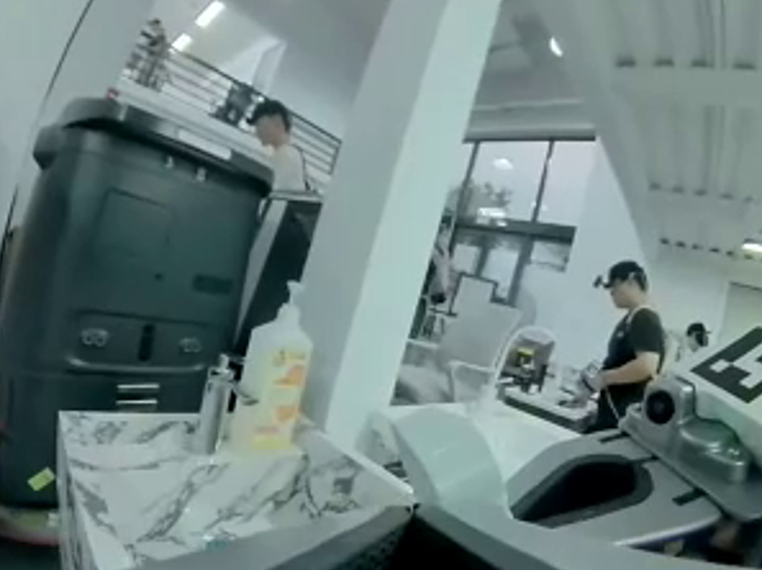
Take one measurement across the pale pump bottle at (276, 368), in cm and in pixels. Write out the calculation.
True span ≈ 10.9 cm
Opposite edges: (244, 362), (307, 375)
Apparent span = √((307 − 244)² + (375 − 362)²) = 64 px
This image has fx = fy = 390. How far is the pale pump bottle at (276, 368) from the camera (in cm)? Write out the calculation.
Depth = focal length × true span ÷ apparent span = 390 × 10.9 ÷ 64 = 66.4 cm
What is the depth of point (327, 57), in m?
4.630
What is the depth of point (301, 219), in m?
1.240
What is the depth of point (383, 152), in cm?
89.2
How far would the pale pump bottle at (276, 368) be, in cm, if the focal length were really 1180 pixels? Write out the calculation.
Depth = focal length × true span ÷ apparent span = 1180 × 10.9 ÷ 64 = 201.0 cm
